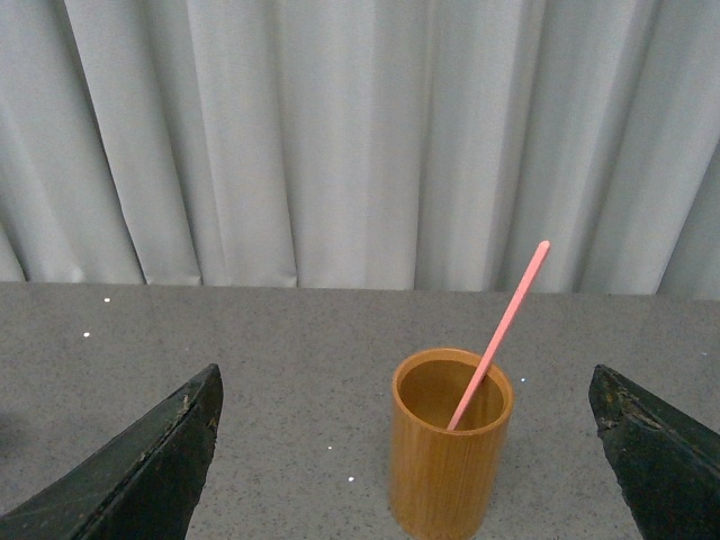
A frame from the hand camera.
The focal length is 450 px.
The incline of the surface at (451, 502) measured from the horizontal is 90 deg.
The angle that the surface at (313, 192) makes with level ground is 90 deg.
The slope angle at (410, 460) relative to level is 89 deg.
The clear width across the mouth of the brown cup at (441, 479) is 7.2cm.
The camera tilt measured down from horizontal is 31 deg.
